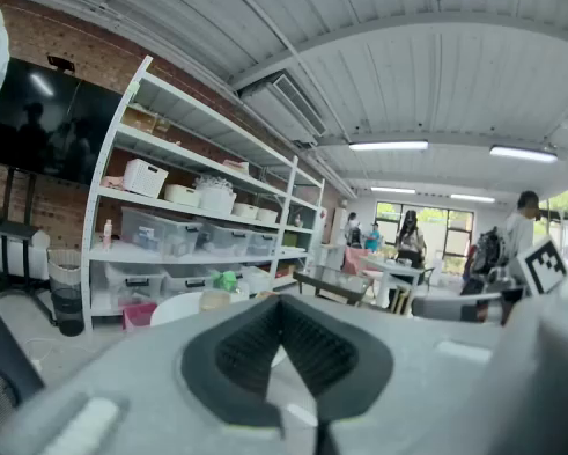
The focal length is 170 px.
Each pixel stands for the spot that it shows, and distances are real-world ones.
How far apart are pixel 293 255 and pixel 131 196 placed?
2183 mm

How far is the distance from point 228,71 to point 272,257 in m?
2.555

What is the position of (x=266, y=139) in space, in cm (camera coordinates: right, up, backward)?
(-27.2, 142.8, -261.7)

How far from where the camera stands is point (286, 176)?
2.994 metres

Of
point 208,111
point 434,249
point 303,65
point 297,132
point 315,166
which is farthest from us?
point 434,249

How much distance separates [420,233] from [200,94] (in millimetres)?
3536

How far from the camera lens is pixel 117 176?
118.8cm

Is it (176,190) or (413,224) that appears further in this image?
(413,224)

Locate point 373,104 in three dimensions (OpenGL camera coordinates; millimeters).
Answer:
(1259, 1659, -1948)

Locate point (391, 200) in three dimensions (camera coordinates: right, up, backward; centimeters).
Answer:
(365.6, 84.6, -542.8)

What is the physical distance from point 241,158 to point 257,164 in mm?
313

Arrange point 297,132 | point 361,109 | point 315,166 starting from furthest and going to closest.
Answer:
point 315,166 > point 297,132 > point 361,109

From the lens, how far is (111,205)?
118.1 centimetres

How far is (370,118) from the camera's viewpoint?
7.405 feet

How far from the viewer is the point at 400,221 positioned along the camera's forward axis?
5380mm

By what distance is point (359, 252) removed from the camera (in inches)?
135.56

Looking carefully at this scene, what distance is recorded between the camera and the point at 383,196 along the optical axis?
18.096 ft

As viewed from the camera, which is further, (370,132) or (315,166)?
(315,166)

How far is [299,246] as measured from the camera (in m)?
3.153

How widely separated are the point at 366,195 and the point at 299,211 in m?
3.692

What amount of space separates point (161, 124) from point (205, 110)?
371 millimetres

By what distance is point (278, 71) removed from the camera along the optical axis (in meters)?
1.572

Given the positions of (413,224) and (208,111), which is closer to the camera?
(208,111)
